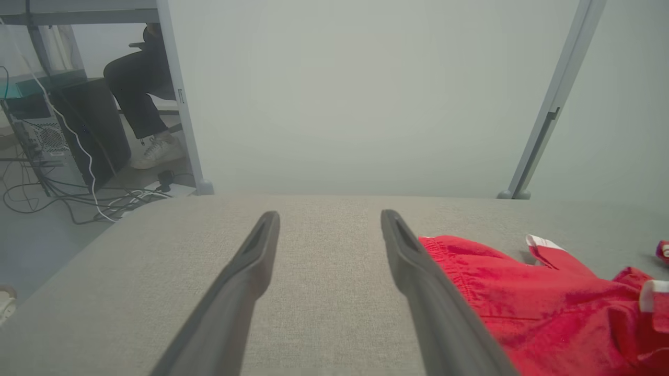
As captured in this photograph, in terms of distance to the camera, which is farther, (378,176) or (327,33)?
(378,176)

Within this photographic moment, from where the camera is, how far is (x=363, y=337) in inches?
9.25

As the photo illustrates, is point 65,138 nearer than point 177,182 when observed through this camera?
Yes

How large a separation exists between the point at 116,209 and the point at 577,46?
168.4 cm

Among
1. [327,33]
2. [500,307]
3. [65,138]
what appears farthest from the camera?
[65,138]

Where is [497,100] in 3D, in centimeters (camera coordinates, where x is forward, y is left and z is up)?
(68.1, -44.7, 27.5)

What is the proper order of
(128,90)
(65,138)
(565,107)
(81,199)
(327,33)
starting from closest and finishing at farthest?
1. (327,33)
2. (565,107)
3. (65,138)
4. (81,199)
5. (128,90)

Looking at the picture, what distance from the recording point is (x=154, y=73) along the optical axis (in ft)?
4.539

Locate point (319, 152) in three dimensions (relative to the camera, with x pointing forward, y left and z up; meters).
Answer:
(0.753, 0.041, 0.144)

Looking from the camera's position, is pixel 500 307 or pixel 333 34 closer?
pixel 500 307

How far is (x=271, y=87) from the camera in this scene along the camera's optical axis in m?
0.661

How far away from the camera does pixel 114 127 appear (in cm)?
137.2

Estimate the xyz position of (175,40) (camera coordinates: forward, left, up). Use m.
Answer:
(0.602, 0.380, 0.391)

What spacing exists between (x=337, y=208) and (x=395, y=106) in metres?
0.400

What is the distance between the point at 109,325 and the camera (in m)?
0.241

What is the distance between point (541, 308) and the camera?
20.7cm

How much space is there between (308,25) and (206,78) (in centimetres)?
28.8

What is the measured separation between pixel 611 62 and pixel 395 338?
36.70 inches

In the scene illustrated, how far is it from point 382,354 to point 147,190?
1.349 meters

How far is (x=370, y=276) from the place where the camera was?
11.71 inches

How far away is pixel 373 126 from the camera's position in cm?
71.4

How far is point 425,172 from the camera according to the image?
787mm

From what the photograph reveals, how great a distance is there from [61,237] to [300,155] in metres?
0.989
